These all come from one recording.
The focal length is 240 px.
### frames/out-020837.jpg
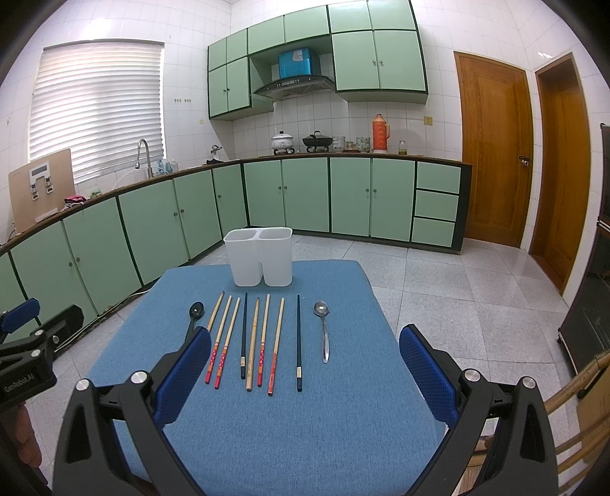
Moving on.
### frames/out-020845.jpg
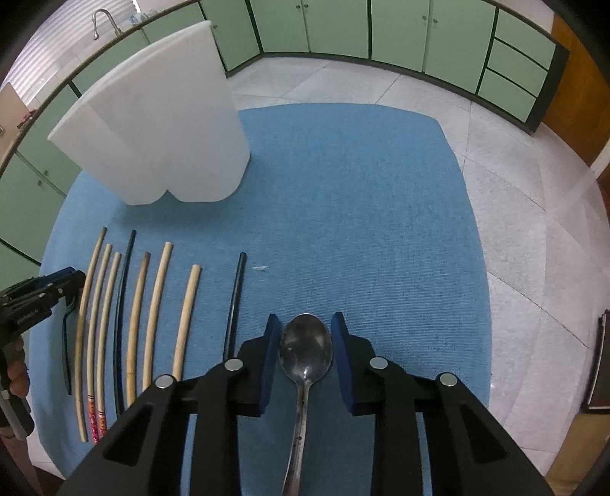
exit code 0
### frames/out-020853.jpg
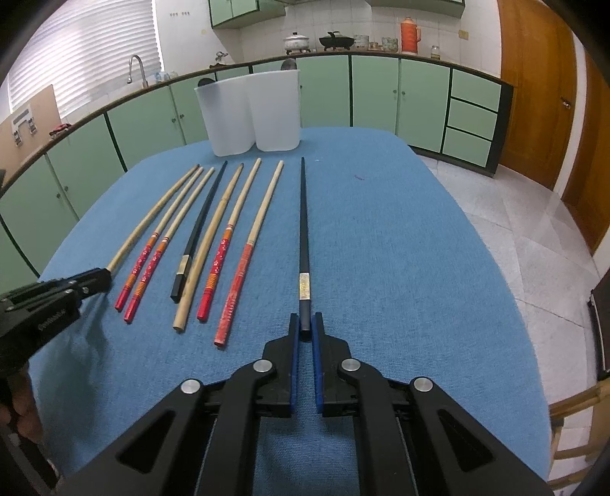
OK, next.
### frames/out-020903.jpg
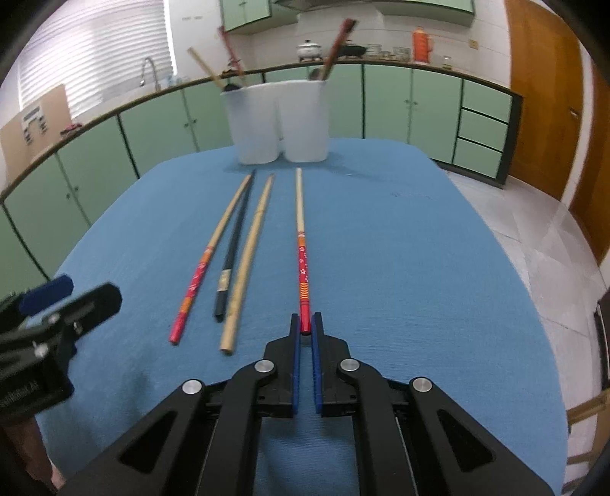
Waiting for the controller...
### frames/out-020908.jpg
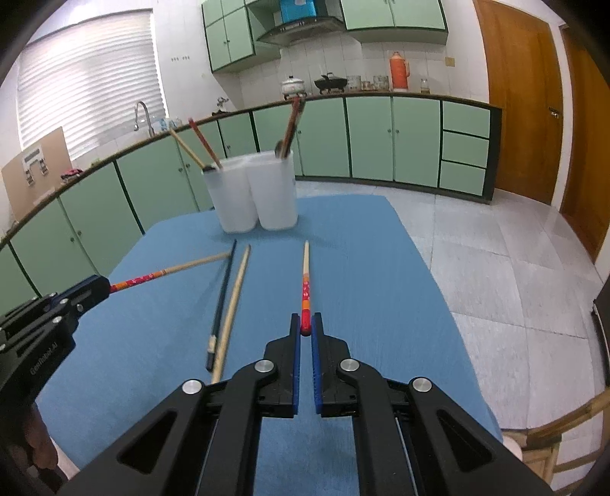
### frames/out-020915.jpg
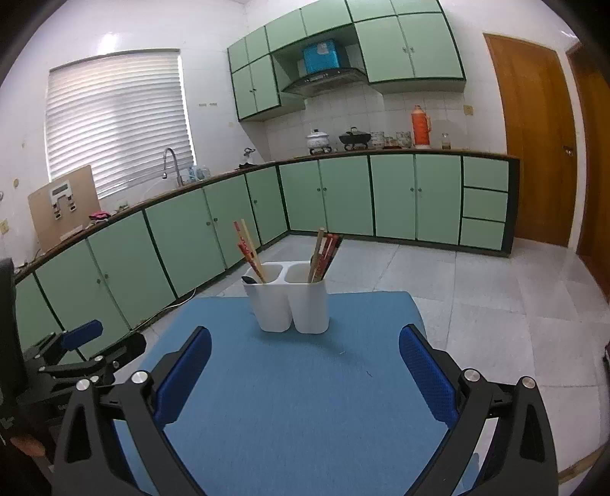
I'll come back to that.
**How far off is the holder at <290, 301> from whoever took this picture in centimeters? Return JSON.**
{"value_cm": 40.5}

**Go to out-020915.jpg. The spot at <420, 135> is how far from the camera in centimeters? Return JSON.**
{"value_cm": 140.8}

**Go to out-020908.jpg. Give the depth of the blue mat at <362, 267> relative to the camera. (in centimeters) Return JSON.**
{"value_cm": 29.3}

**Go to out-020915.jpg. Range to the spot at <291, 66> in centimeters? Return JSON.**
{"value_cm": 191.8}

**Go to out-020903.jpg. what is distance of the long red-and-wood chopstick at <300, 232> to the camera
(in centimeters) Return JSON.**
{"value_cm": 19.4}

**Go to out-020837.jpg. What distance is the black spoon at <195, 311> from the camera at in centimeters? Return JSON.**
{"value_cm": 44.6}

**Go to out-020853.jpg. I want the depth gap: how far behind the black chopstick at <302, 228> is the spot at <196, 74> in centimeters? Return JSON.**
{"value_cm": 99.1}

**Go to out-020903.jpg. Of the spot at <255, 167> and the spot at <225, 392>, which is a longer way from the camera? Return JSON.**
{"value": "spot at <255, 167>"}

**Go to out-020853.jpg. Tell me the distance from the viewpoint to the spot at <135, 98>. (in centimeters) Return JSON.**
{"value_cm": 88.0}

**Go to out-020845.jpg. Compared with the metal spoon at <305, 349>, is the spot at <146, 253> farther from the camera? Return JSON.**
{"value": true}

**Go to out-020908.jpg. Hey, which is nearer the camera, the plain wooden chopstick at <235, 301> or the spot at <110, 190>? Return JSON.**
{"value": "plain wooden chopstick at <235, 301>"}

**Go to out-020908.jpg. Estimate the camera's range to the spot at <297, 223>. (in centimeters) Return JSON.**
{"value_cm": 40.6}

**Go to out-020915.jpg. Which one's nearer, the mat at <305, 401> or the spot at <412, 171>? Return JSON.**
{"value": "mat at <305, 401>"}

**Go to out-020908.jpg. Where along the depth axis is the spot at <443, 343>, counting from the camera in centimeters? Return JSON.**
{"value_cm": 18.7}

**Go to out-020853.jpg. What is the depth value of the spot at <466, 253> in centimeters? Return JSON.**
{"value_cm": 15.5}

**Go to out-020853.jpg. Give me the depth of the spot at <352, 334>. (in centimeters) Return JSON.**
{"value_cm": 12.1}

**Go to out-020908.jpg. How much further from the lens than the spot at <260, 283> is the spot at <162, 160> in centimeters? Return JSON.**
{"value_cm": 98.9}

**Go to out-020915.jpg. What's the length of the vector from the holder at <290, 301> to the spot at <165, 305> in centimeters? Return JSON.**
{"value_cm": 142.7}

